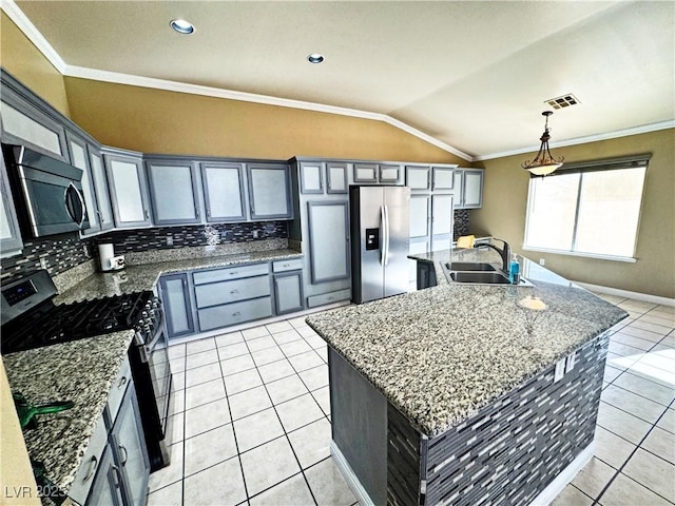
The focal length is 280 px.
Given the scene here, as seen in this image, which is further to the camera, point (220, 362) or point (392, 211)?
point (392, 211)

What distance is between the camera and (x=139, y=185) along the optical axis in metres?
2.81

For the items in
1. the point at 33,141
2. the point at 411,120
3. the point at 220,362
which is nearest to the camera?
the point at 33,141

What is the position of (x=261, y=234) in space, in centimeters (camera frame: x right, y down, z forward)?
(-105, -25, 378)

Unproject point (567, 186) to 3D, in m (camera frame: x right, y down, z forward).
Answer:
(3.71, -1.08, 4.44)

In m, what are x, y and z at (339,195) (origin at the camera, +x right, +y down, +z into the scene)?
(0.02, -0.77, 3.68)

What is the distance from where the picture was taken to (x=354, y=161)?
3.74 metres

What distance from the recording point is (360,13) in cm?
212

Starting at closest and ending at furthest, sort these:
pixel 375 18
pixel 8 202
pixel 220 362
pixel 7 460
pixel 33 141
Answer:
pixel 7 460 → pixel 8 202 → pixel 33 141 → pixel 375 18 → pixel 220 362

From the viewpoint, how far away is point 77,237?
2.45 meters

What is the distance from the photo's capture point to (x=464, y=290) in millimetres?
1799

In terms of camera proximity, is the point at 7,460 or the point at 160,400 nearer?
the point at 7,460

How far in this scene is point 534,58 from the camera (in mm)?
2607

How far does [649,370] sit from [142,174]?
5.02 meters

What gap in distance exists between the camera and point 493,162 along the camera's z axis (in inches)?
210

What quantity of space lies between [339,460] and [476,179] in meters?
5.40

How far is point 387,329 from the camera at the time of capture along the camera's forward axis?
50.4 inches

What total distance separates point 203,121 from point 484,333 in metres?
3.63

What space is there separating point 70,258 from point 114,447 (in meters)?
2.09

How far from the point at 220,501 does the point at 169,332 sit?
1.97m

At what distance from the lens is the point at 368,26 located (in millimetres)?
2277

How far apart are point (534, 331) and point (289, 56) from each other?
117 inches

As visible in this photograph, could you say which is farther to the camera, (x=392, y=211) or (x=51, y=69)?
(x=392, y=211)
